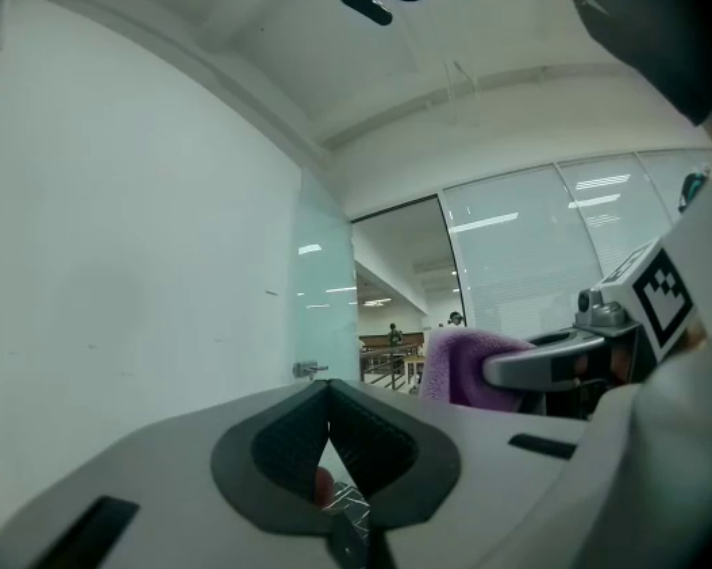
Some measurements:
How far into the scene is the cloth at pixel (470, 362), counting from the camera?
0.16 m
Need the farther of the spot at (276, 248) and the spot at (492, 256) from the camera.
The spot at (492, 256)
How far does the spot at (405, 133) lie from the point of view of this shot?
1.93 m
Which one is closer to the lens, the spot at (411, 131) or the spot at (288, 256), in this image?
The spot at (288, 256)
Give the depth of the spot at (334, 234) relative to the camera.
1.62 m
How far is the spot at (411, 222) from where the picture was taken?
2.04 m
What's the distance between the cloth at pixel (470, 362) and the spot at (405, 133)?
2.51 m
